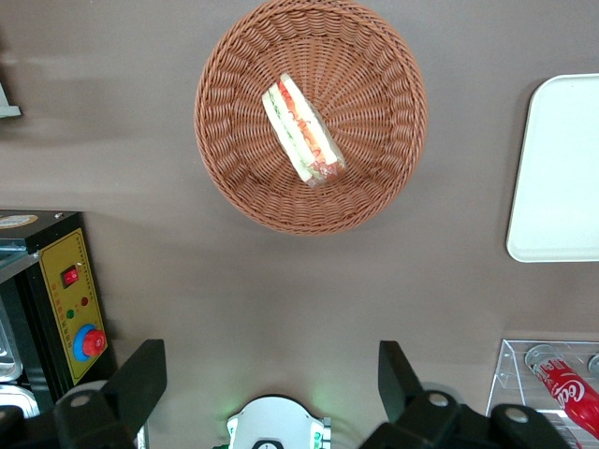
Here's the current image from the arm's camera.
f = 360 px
Prompt: For my lab report, what is the width of the triangular white-bread sandwich at (316,159)? I need it in inches. Roughly is fine.
Response: 2

Prompt: Tell me: the triangular white-bread sandwich at (316,159) or the basket at (350,63), which is nearer the camera?
Response: triangular white-bread sandwich

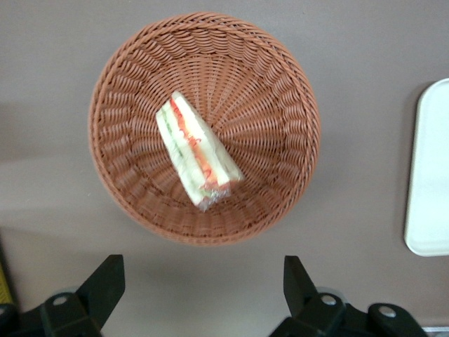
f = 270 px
Prompt: For my lab report, what is the width of the basket at (248,88)? I need it in inches. Roughly is fine.
Response: 11

Prompt: Tell me: the triangular white-bread sandwich at (208,171) or the basket at (248,88), which is nearer the camera?
Response: triangular white-bread sandwich

